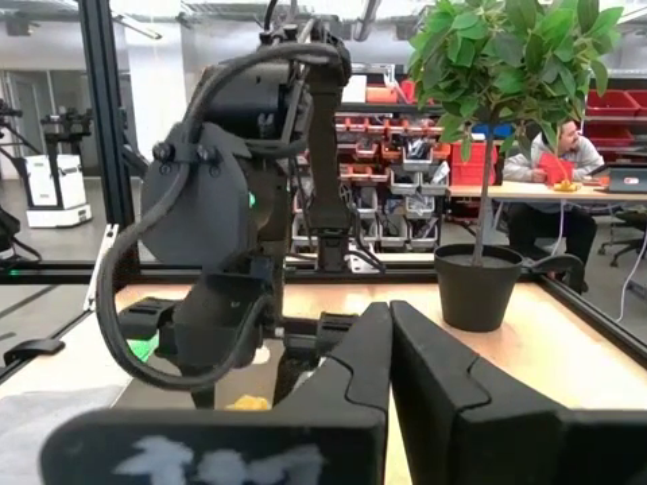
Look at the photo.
Depth check: which is nearer the camera, the spot at (582, 61) or the spot at (432, 243)? Answer: The spot at (582, 61).
Could you estimate how far the spot at (51, 344) is from the camera? Report lengths in centimetres. Roughly is fine. Say it as you would aloud. Answer: Fifty-four centimetres.
the depth at the spot at (472, 345)? Report lengths in centimetres. Roughly is fine. Say it as you would aloud. Answer: Fifty-five centimetres.
How far is the spot at (70, 396) from where the picture was taken? Report lengths in centimetres. Roughly is fine. Say it as you would aloud. Answer: Forty-two centimetres.
From the viewpoint of this shot, is the spot at (22, 406) under 30 centimetres away? Answer: No.
Work out how far the spot at (432, 243) is from the spot at (70, 396). Report lengths in centimetres. Roughly is fine. Say it as you would aloud. Answer: Two hundred twelve centimetres.
How far is the spot at (152, 390) from me, looking through this camera? Report lengths in centimetres. Roughly is fine. Say it as you would aloud. Answer: Forty-four centimetres.
